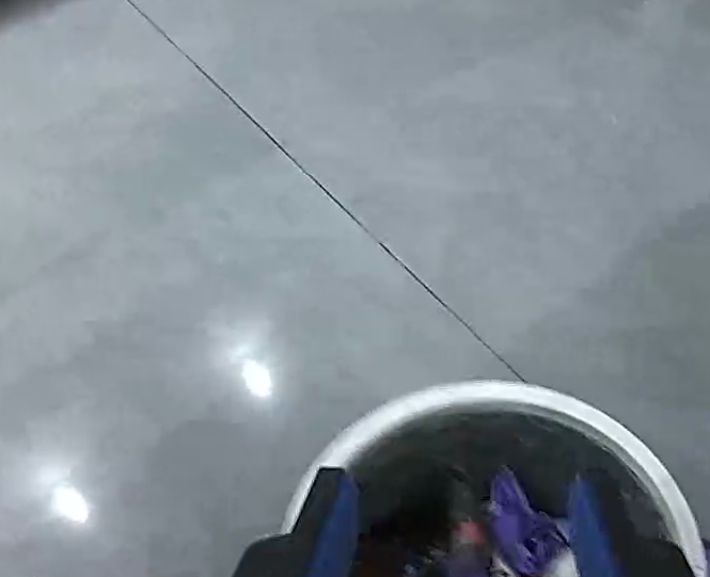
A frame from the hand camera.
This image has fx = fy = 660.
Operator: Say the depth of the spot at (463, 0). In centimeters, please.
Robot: 124.2
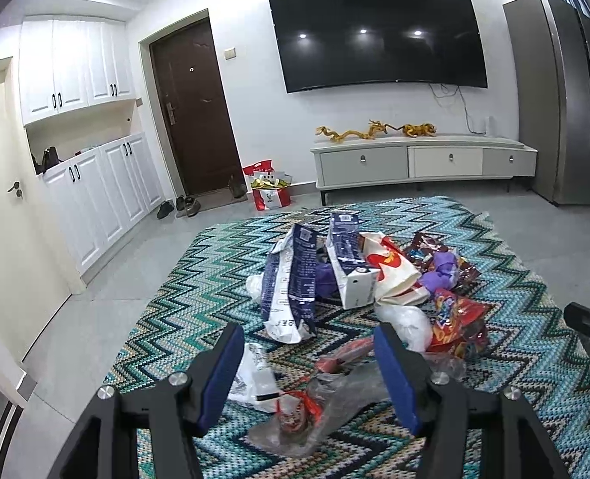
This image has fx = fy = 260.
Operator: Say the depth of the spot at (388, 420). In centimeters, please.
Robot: 17.2
